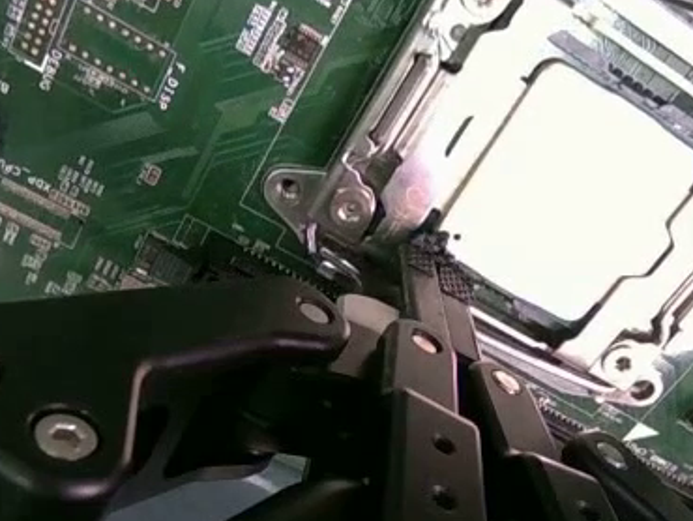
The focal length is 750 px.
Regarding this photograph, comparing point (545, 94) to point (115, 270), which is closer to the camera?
point (545, 94)

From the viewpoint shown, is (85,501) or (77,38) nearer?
(85,501)

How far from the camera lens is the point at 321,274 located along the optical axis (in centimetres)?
15.8

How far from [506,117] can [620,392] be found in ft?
0.24

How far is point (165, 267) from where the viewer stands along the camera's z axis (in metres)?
0.15

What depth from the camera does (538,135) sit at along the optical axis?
140mm

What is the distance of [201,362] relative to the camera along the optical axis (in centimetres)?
9.3

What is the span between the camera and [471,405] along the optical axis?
0.388ft

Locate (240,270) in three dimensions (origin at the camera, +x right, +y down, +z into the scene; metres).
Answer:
(-0.022, 0.002, 0.154)

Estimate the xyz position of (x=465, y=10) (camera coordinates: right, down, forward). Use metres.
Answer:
(0.021, -0.044, 0.134)

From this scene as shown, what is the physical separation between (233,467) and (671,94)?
0.11m

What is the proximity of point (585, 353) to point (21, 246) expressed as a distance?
123 millimetres

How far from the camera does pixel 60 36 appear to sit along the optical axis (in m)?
0.14

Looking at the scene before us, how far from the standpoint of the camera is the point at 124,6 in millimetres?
141

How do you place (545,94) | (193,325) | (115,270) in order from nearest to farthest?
(193,325) < (545,94) < (115,270)

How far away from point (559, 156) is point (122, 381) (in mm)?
94

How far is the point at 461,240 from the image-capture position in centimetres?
14.9

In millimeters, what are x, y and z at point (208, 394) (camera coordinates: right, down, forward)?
(-18, 18, 99)

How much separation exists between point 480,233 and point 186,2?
70 millimetres

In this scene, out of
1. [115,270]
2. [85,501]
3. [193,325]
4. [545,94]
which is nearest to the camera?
[85,501]

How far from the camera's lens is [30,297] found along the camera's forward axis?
0.17 metres

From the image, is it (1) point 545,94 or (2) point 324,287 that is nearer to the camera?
(1) point 545,94
